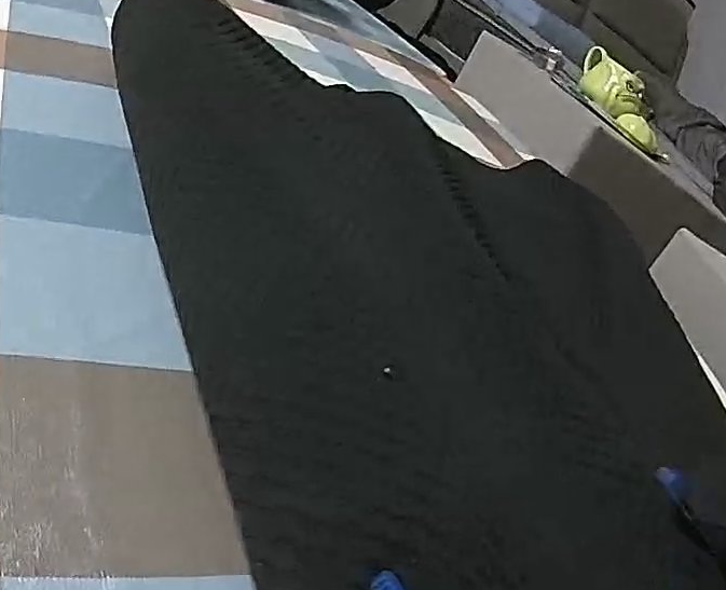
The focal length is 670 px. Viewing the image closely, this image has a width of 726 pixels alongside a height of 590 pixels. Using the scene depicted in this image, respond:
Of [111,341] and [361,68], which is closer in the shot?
[111,341]

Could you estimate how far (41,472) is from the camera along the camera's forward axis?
16.0cm

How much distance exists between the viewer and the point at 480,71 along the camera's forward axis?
144.2 cm

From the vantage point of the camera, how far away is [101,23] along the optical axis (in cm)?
46.9

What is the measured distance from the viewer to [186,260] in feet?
0.859

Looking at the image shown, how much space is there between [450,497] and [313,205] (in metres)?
0.158

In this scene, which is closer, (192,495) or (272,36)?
(192,495)

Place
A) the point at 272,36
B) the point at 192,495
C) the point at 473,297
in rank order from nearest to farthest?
the point at 192,495 < the point at 473,297 < the point at 272,36

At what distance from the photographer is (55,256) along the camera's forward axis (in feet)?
0.757

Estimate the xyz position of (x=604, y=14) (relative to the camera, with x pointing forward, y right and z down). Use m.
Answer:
(3.980, 1.730, -1.851)

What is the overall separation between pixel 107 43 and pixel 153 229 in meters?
0.240

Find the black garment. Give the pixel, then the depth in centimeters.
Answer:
[381,315], 28.5 centimeters

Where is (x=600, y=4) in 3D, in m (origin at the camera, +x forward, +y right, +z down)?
(3.924, 1.689, -1.892)

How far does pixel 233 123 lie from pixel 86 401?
20.6 cm

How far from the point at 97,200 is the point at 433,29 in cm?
363.0

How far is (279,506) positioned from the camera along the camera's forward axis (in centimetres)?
19.3

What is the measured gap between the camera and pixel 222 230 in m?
0.282

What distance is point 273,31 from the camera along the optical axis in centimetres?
68.6
